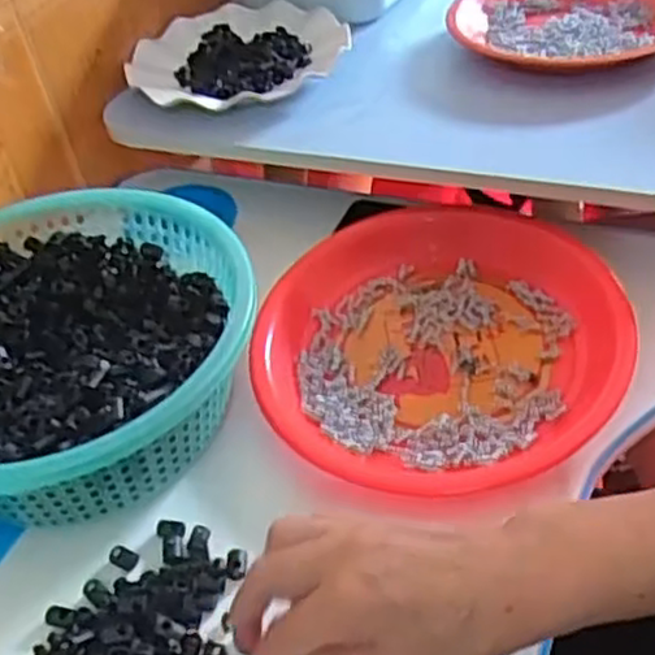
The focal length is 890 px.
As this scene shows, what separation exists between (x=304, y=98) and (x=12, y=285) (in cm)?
26.8

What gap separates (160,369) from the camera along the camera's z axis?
504 millimetres

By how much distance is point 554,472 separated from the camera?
18.81 inches

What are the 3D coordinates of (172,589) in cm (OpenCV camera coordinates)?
(-8.1, 13.6, 46.6)

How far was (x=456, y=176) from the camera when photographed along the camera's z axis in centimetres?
60.8

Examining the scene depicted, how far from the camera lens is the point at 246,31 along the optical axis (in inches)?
31.93

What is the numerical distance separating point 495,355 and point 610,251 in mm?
134

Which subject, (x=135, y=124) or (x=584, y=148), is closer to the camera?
(x=584, y=148)

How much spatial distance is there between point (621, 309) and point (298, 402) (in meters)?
0.203

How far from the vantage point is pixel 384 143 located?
0.641 metres

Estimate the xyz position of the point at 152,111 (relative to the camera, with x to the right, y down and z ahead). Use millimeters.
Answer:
(-141, -175, 716)

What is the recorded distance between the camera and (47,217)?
62.4 centimetres

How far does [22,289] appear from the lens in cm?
60.9

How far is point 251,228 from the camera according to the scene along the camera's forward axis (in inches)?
31.80

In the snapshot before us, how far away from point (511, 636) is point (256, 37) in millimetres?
599

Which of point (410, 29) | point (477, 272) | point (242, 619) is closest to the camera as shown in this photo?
point (242, 619)

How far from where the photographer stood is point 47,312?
59.4 centimetres

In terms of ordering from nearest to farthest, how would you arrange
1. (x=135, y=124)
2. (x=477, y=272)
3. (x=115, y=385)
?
(x=115, y=385)
(x=477, y=272)
(x=135, y=124)

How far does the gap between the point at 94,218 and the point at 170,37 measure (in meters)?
0.277

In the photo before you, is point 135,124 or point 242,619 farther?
point 135,124

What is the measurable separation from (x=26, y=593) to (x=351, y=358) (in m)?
0.234

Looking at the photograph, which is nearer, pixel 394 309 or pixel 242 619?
pixel 242 619

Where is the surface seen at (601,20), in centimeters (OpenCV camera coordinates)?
(23.0, -25.9, 74.3)
